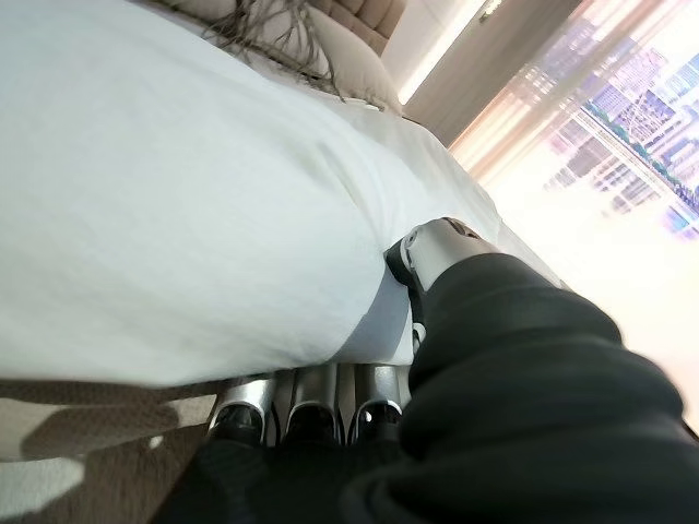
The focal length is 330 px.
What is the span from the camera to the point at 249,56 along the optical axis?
0.812 meters

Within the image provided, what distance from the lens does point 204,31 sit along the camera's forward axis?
0.733 m

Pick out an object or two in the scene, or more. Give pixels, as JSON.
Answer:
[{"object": "cloth", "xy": [165, 218]}]
